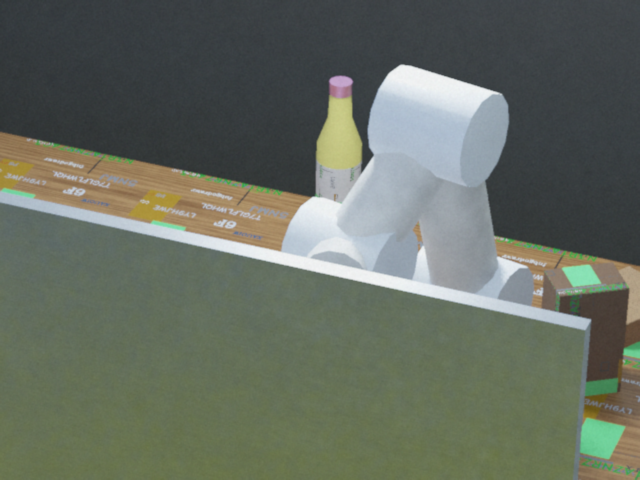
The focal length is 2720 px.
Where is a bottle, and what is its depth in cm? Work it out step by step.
Pixel: (338, 145)
Edge pixels: (318, 138), (360, 140)
Size in the image = sqrt((360 - 318)^2 + (140 - 138)^2) = 42 px
Real size: about 5.6 cm
Distance = focal length * real size / size in the image = 2720 * 5.6 / 42 = 362.7 cm
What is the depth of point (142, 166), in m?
3.837
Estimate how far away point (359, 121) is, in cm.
410.1
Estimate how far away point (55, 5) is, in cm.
420.2
